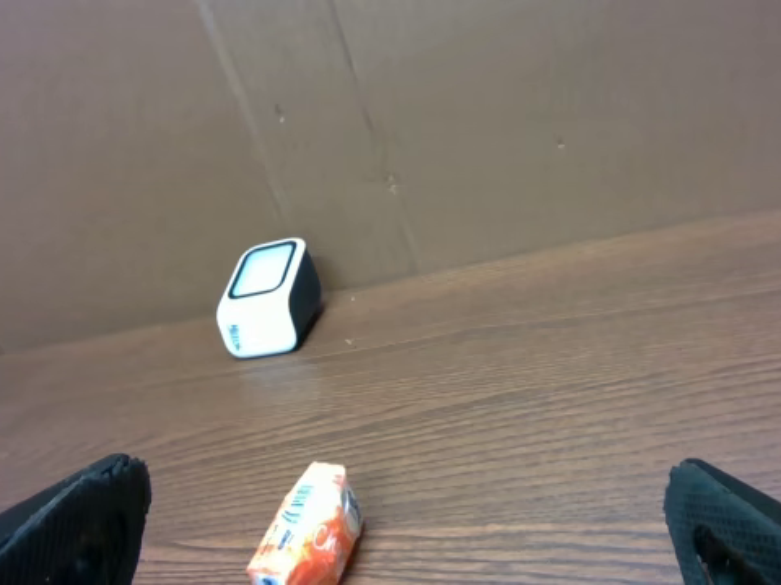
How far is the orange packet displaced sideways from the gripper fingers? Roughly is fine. left by 6 cm
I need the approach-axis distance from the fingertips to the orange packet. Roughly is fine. 13 cm
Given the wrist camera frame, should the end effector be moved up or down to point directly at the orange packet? down
